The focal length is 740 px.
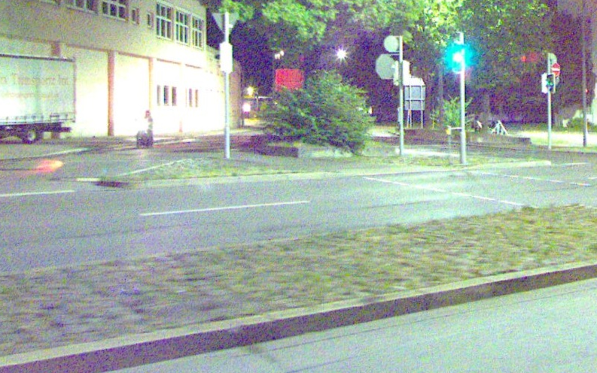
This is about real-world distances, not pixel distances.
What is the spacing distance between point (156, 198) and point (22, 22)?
2759cm

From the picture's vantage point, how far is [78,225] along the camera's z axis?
8.97 metres

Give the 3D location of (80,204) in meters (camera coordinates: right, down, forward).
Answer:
(-3.21, 0.25, 11.00)

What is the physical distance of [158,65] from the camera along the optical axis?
51.2 metres

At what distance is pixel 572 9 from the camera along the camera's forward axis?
7224 centimetres

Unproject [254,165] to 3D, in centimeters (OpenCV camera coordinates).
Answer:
(-106, -51, 1811)

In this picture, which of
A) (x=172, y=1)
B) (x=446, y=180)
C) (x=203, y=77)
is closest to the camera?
(x=446, y=180)

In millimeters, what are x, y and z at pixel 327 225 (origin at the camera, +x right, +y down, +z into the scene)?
(362, 455, 9359)

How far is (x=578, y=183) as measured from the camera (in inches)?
594

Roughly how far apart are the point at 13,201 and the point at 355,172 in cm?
806

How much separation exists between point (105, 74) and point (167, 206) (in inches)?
1379

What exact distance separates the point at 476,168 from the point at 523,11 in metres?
22.8

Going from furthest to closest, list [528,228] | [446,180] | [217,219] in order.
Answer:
[446,180] > [217,219] > [528,228]

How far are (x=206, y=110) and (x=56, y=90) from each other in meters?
30.7

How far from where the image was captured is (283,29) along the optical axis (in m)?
22.9

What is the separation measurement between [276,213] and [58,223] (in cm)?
283

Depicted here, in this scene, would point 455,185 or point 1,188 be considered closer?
point 1,188

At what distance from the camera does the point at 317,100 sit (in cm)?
2562

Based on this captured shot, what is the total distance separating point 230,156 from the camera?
21.8 m

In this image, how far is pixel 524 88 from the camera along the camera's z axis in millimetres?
76847

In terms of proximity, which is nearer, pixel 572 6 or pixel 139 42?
pixel 139 42

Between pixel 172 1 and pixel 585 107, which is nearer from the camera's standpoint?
pixel 172 1

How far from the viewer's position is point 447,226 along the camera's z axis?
821 centimetres
